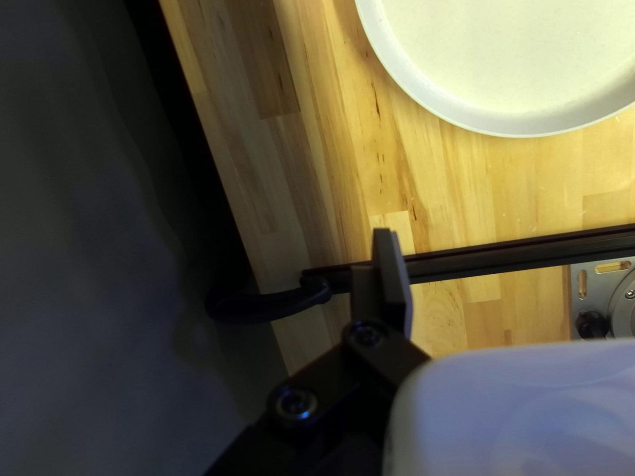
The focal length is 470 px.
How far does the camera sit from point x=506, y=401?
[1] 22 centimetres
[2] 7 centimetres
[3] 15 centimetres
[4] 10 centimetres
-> [2] 7 centimetres
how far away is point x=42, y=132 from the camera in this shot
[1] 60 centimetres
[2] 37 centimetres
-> [2] 37 centimetres
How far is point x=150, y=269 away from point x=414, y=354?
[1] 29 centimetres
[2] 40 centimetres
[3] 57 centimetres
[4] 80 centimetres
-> [2] 40 centimetres
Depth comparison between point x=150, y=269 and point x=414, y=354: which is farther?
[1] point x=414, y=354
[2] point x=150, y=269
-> [2] point x=150, y=269
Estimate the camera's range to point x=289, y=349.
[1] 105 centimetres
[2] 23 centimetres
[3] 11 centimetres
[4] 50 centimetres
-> [4] 50 centimetres
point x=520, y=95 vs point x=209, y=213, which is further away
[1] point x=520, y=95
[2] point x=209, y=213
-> [2] point x=209, y=213
